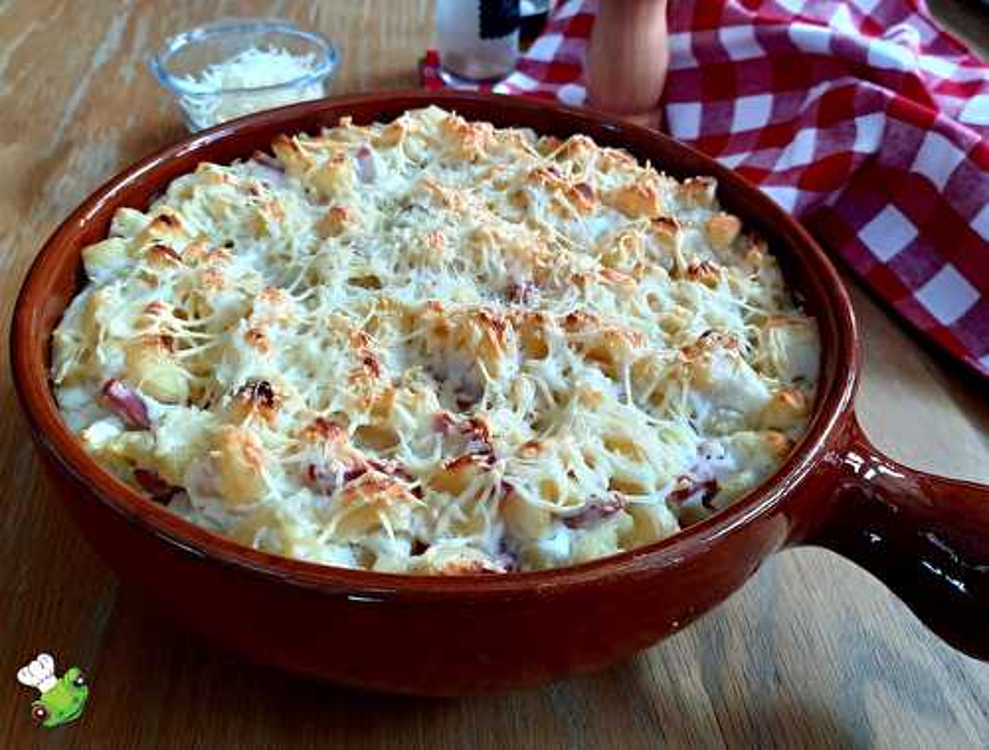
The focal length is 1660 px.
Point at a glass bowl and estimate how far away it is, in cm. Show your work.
Location: (242, 95)
Edges: (157, 78), (337, 58)
Size in the image = sqrt((337 - 157)^2 + (78 - 58)^2) = 181 px
Physical size: about 9.3 cm
Distance = focal length * physical size / size in the image = 1660 * 9.3 / 181 = 85.3 cm
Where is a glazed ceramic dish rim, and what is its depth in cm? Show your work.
Location: (402, 582)
Edges: (16, 380), (853, 386)
Size in the image = sqrt((853 - 16)^2 + (386 - 380)^2) = 837 px
Physical size: about 24.8 cm
Distance = focal length * physical size / size in the image = 1660 * 24.8 / 837 = 49.2 cm
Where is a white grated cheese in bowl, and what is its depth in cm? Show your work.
Location: (248, 86)
Edges: (180, 103), (315, 68)
Size in the image = sqrt((315 - 180)^2 + (103 - 68)^2) = 139 px
Physical size: about 6.8 cm
Distance = focal length * physical size / size in the image = 1660 * 6.8 / 139 = 81.2 cm
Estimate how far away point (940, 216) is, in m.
0.73
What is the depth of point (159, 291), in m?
0.57
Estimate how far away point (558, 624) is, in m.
0.47
